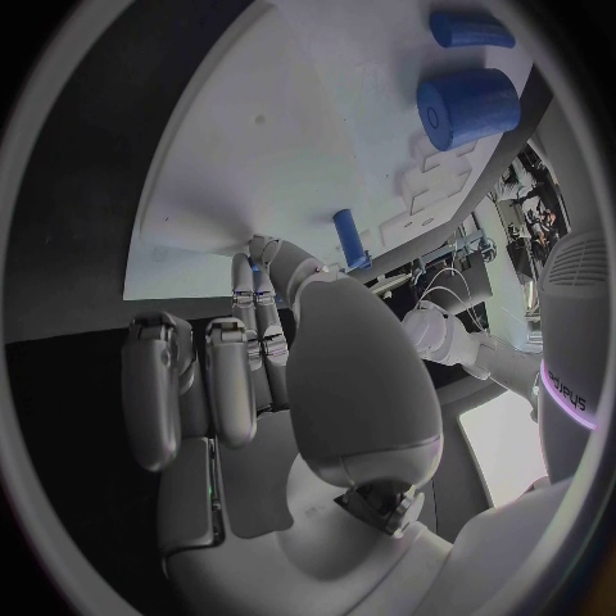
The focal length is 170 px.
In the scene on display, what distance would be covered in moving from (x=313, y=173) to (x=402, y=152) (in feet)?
0.243

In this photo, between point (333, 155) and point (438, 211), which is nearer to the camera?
point (333, 155)

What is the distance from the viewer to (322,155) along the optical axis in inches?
2.89

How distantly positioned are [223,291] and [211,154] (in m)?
0.187

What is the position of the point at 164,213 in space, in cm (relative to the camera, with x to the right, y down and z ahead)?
(-6.4, -3.5, 6.0)

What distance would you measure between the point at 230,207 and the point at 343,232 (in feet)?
0.269

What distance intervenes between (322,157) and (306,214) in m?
0.042

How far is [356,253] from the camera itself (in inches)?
4.77

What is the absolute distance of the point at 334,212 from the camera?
123mm

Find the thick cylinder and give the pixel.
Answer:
[469, 105]

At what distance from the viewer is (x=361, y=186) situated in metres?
0.110

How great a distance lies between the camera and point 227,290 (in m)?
0.221

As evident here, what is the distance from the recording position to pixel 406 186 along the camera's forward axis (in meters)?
0.122

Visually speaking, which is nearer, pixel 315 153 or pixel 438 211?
pixel 315 153

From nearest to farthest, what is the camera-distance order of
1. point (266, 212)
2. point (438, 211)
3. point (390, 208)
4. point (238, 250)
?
point (266, 212), point (238, 250), point (390, 208), point (438, 211)

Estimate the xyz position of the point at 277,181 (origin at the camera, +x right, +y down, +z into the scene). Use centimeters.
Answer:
(-1.3, -5.1, 7.8)

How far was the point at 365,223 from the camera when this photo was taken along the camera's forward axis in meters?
0.187

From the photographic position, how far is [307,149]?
0.219 ft
